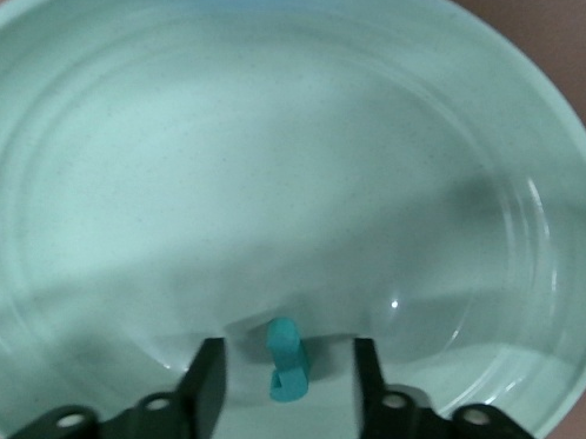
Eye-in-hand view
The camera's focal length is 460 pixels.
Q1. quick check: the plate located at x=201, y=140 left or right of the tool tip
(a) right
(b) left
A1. b

